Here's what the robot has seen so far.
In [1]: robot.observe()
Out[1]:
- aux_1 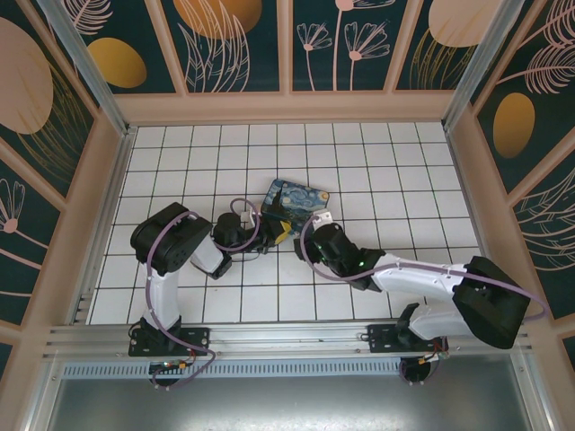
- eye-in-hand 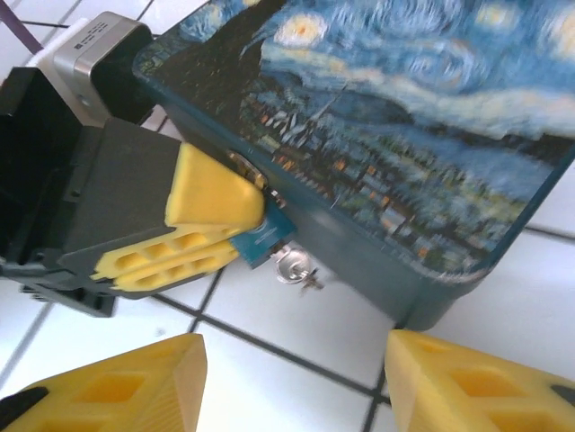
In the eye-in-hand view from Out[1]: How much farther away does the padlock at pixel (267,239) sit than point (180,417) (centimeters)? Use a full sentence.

The difference in camera distance, the padlock at pixel (267,239) minus point (180,417), is 6.6 cm.

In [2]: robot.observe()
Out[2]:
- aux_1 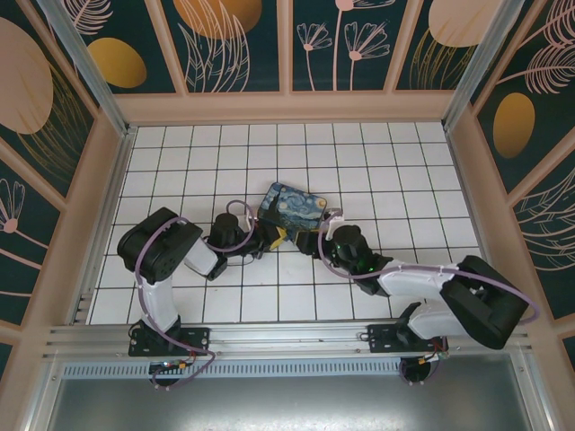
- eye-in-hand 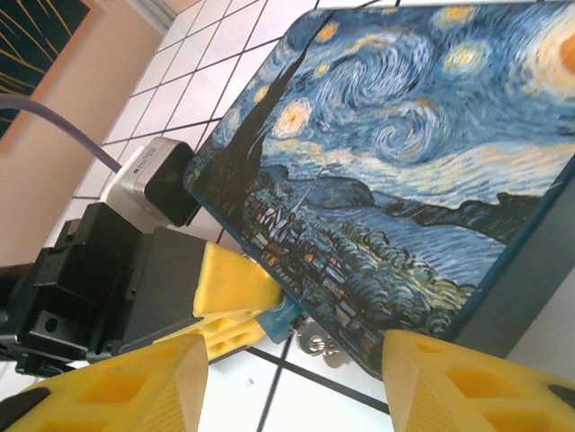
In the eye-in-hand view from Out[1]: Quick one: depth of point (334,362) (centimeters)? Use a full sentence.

Point (334,362) appears at a camera distance of 17.1 cm.

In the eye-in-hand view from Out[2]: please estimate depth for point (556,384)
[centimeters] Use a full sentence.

The distance from the camera to point (556,384) is 6.3 cm.

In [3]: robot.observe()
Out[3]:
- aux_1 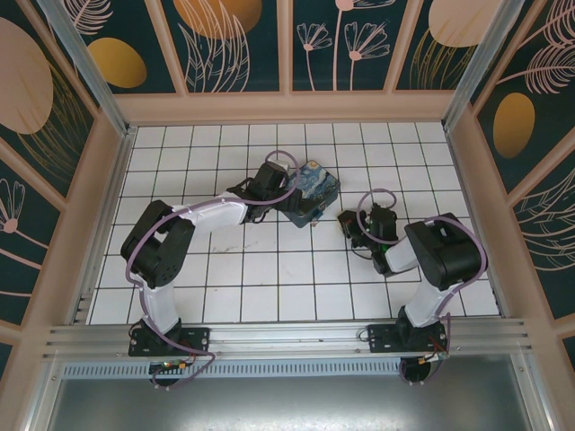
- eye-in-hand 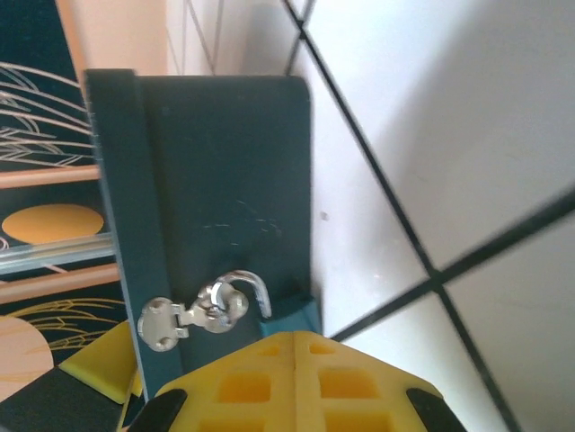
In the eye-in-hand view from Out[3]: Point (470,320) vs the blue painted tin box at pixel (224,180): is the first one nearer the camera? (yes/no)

yes

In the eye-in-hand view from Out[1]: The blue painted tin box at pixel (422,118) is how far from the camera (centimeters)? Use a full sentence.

In camera coordinates, the blue painted tin box at pixel (422,118) has a depth of 12.0 cm.

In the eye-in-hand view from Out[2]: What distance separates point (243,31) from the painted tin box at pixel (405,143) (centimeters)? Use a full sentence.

A string stretched from point (243,31) to the painted tin box at pixel (405,143) would measure 40.3 cm.

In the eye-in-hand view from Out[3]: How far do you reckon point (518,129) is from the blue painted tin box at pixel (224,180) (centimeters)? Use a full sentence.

Going straight from point (518,129) to the blue painted tin box at pixel (224,180) covers 8.8 cm.

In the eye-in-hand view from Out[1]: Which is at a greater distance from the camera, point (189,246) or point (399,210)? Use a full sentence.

Given point (189,246) and point (399,210), the farther one from the lens is point (189,246).

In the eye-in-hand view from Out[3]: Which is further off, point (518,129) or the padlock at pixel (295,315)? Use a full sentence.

Checking point (518,129) against the padlock at pixel (295,315), the farther from the camera turns out to be the padlock at pixel (295,315).

